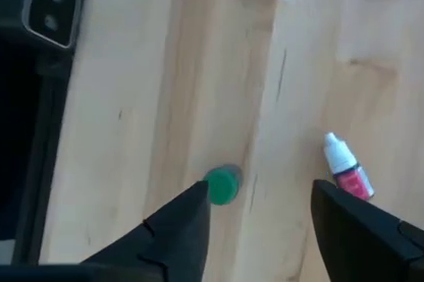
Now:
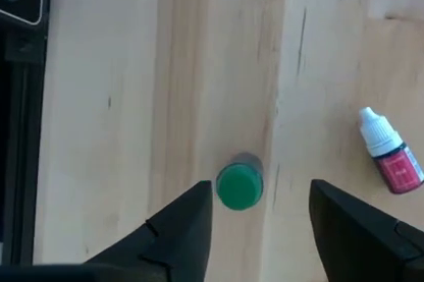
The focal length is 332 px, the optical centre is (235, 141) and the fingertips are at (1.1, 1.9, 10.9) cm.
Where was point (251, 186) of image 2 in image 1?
[229, 185]
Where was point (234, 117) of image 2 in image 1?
[223, 134]
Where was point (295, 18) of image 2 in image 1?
[277, 57]
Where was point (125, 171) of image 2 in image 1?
[128, 173]
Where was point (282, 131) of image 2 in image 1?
[261, 148]
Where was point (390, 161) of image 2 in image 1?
[346, 177]
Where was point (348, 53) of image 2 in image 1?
[318, 88]
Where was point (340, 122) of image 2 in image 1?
[309, 144]
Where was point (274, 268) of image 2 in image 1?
[248, 263]
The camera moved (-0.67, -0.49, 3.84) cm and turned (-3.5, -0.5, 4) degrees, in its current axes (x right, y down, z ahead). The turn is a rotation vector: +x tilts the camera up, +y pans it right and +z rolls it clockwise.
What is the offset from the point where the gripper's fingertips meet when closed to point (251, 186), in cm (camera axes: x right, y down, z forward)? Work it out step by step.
Same point in image 1: (229, 185)
Lens distortion: small
Corrected for the turn = (229, 185) rotated by (3.5, 0.5, -4) degrees = (234, 165)
Disparity in y = 165 − 186 = -21 px
Pixels from centre = 165 − 141 = 24 px
Depth = (focal length × move down − pixels from centre × move ahead) ÷ disparity = (332 × (-0.49) − 24 × 3.84) ÷ (-21) = (-162.68 − 92.16) ÷ (-21) = -254.84 ÷ (-21) = 12.1 cm
Right of the camera = (x − centre x) × depth ÷ focal length = (251 − 235) × 12.1 ÷ 332 = 0.6 cm
Down from the camera = (y − centre y) × depth ÷ focal length = (186 − 141) × 12.1 ÷ 332 = 1.6 cm
From the fingertips = (right, down, depth) − fingertips = (0.6, 1.6, 12.1) − (1.1, 1.9, 10.9) = (-0.5, -0.3, 1.2) cm
Between the fingers? maybe
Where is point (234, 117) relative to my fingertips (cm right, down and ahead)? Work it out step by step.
Same point in image 1: (223, 134)
Lens distortion: small
Corrected for the turn = (223, 134) rotated by (3.5, 0.5, -4) degrees = (225, 114)
Disparity in x = 225 − 234 = -9 px, too small to triangulate
Depth ≈ 18.6 cm
Right of the camera = (x − centre x) × depth ÷ focal length = (234 − 235) × 18.6 ÷ 332 = -0.1 cm
Down from the camera = (y − centre y) × depth ÷ focal length = (117 − 141) × 18.6 ÷ 332 = -1.3 cm
From the fingertips = (right, down, depth) − fingertips = (-0.1, -1.3, 18.6) − (1.1, 1.9, 10.9) = (-1.2, -3.2, 7.7) cm
Between the fingers? no
